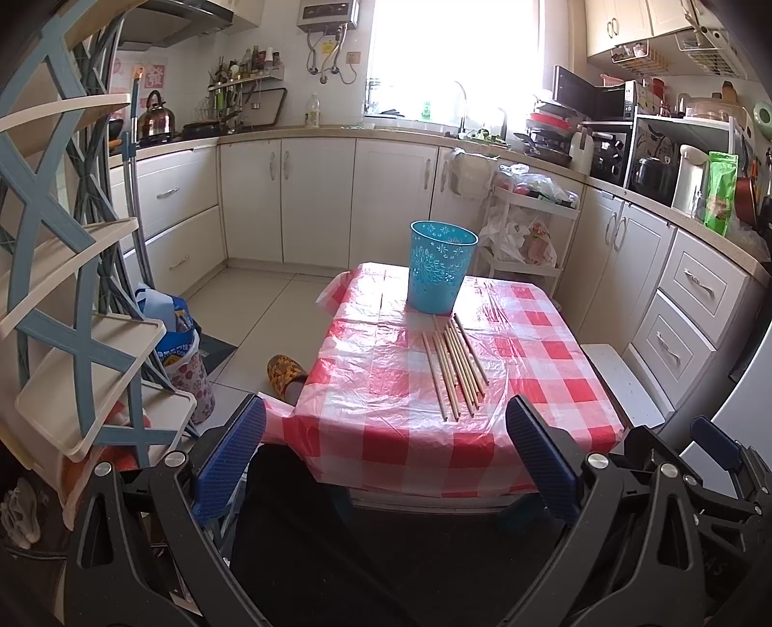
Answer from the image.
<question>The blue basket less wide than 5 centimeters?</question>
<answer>no</answer>
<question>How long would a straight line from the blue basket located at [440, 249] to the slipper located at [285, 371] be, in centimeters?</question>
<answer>It comes to 64.6 centimeters.</answer>
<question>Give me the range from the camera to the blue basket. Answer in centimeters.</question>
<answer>Approximately 50.3 centimeters.</answer>
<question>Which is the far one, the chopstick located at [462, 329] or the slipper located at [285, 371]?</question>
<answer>Looks like the slipper.</answer>
